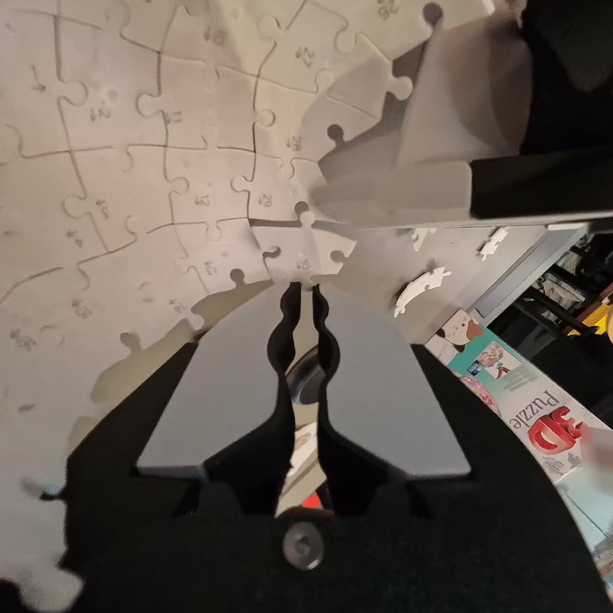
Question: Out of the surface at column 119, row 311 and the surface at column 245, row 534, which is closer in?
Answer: The nearer one is the surface at column 245, row 534.

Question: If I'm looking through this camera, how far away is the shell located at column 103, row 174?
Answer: I'd estimate 3.7 inches.

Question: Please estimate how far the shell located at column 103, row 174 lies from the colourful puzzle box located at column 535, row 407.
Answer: About 16.7 inches.

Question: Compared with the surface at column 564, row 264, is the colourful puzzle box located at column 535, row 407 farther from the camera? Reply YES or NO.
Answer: NO.

